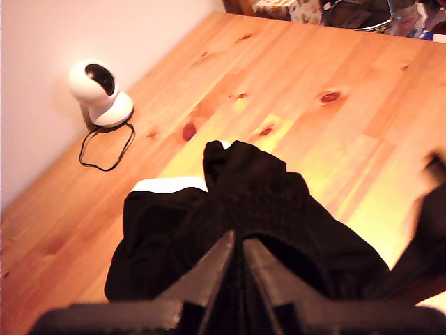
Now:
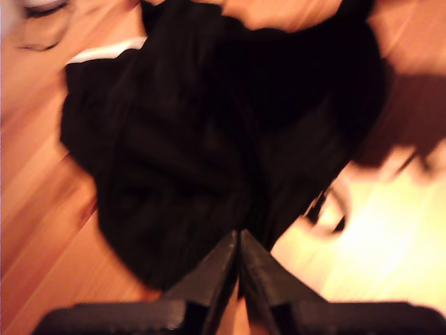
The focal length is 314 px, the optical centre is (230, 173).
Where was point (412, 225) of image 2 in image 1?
out of view
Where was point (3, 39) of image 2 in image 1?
[66, 150]
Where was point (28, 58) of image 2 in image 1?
[88, 177]
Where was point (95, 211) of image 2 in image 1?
out of view
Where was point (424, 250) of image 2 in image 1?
out of view
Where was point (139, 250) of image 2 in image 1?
out of view
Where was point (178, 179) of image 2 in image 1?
out of view
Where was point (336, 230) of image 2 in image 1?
out of view
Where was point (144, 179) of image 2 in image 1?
out of view
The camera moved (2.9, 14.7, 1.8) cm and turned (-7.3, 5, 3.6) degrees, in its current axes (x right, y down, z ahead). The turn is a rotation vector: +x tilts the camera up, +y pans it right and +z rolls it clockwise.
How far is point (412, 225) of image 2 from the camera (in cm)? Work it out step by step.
Same point in image 1: out of view, so can't triangulate
Depth by eye ~ 25.5 cm
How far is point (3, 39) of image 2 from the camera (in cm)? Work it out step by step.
Same point in image 1: (66, 150)
Lens distortion: small
Corrected for the turn = (66, 150) rotated by (7.3, -5, -3.6) degrees = (24, 119)
Disparity in y = 119 - 39 = 80 px
Pixels from centre = 119 - 173 = -54 px
Depth = (focal length * move down - pixels from centre * move ahead) / disparity = (314 * 14.7 - (-54) * 1.8) / 80 = (4615.8 - (-97.2)) / 80 = 4713 / 80 = 58.9 cm
